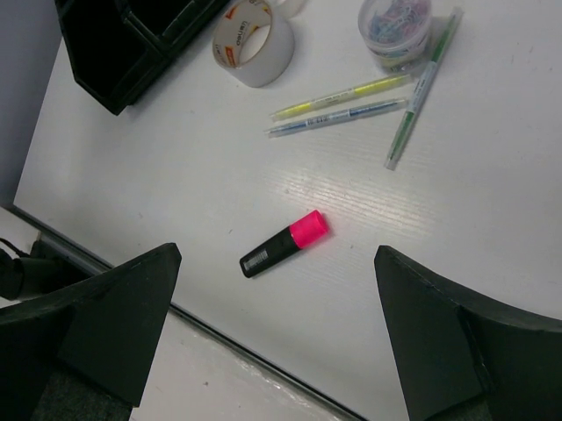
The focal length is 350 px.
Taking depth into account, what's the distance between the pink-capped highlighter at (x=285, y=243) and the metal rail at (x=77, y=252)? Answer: 38.9 cm
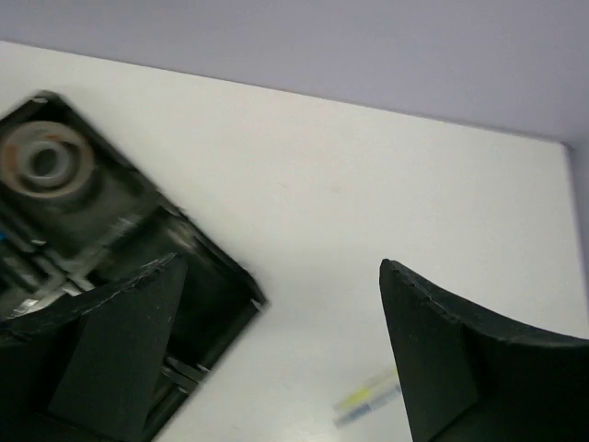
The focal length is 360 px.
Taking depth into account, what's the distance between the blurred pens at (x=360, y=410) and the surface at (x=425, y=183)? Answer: 36.1 cm
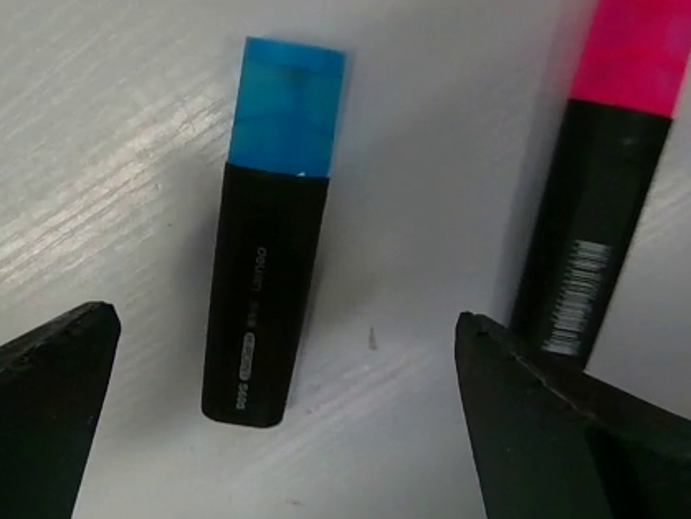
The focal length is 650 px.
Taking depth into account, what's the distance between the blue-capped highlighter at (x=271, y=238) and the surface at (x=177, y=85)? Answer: 4.9 cm
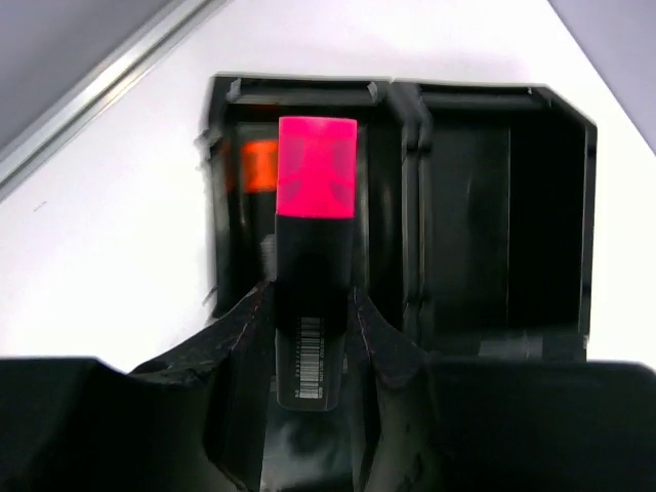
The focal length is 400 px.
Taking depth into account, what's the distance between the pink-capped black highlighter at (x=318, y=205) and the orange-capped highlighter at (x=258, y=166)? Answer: 16.4 cm
